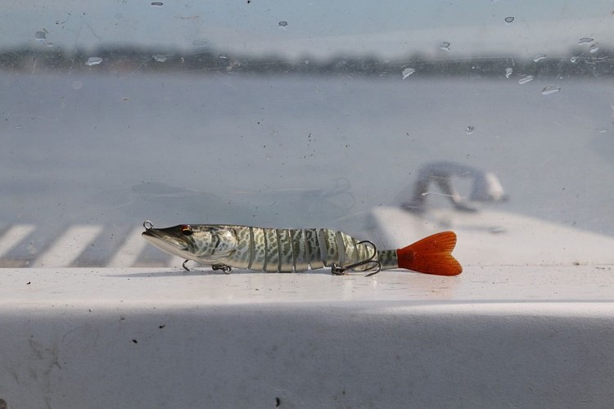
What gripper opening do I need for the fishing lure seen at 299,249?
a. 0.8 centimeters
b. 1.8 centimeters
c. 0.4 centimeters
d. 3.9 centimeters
b.
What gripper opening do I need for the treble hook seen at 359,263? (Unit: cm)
1.5 centimeters
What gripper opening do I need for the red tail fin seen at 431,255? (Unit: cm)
1.7 centimeters
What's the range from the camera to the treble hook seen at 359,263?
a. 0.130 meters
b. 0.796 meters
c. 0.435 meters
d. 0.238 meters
c.
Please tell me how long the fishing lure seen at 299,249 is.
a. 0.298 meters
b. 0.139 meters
b.
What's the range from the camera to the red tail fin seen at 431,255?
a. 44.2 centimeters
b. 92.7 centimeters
a.
